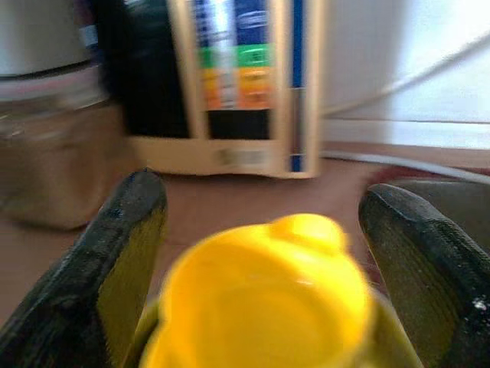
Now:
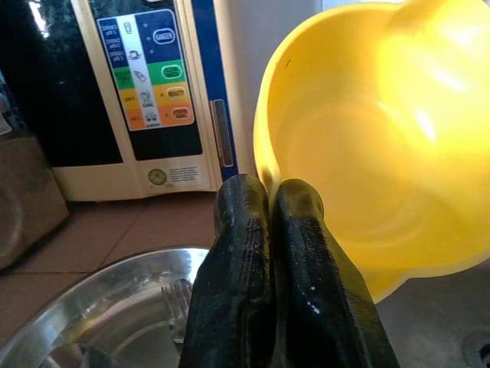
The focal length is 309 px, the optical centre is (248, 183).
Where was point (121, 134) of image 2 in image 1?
[194, 112]
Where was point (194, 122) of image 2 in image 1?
[272, 107]
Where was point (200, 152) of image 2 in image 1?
[272, 138]
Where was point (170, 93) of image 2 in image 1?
[253, 77]
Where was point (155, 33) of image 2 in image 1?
[250, 15]
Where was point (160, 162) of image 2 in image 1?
[229, 143]
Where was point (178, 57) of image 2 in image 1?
[268, 41]
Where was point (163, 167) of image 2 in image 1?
[231, 148]
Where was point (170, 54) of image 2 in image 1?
[260, 38]
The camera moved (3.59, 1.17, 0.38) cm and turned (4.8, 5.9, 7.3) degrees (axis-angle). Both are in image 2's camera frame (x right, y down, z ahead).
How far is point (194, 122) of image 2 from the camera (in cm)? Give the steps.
Same point in image 1: (272, 107)
Lens distortion: small
Without the rotation = (272, 107) rotated by (-4.8, -5.9, -7.3) degrees = (232, 134)
Parallax in x = 232 - 194 = 38 px
Pixels from centre = 232 - 248 = -16 px
Depth = (focal length · move right - pixels from centre · move ahead) / parallax = (309 · 3.59 - (-16) · 0.38) / 38 = (1109.31 - (-6.08)) / 38 = 1115.39 / 38 = 29.4 cm
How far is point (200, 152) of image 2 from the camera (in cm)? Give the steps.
Same point in image 1: (272, 138)
Lens distortion: small
Without the rotation = (272, 138) rotated by (-4.8, -5.9, -7.3) degrees = (236, 164)
Parallax in x = 236 - 200 = 36 px
Pixels from centre = 236 - 248 = -12 px
Depth = (focal length · move right - pixels from centre · move ahead) / parallax = (309 · 3.59 - (-12) · 0.38) / 36 = (1109.31 - (-4.56)) / 36 = 1113.87 / 36 = 30.9 cm
